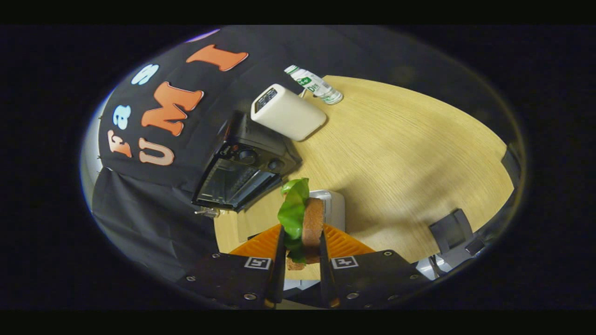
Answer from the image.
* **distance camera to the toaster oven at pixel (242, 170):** 0.416 m
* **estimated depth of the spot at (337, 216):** 0.224 m
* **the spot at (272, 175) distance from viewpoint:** 0.378 m
